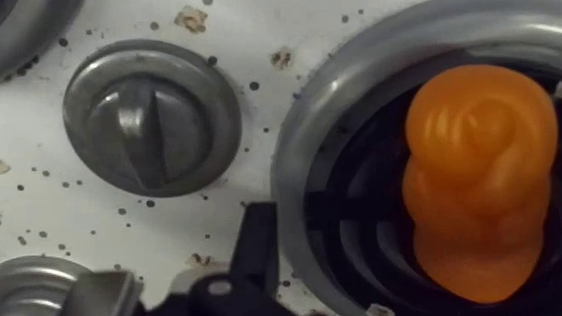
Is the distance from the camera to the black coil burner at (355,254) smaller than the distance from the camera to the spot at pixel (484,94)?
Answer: Nope.
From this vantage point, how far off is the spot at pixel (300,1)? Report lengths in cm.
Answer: 17.6 centimeters.
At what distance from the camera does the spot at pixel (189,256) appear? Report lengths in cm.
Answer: 23.0 centimeters.
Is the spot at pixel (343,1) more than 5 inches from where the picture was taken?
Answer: Yep.
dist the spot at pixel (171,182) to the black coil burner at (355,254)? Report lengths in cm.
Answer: 6.2 centimeters.
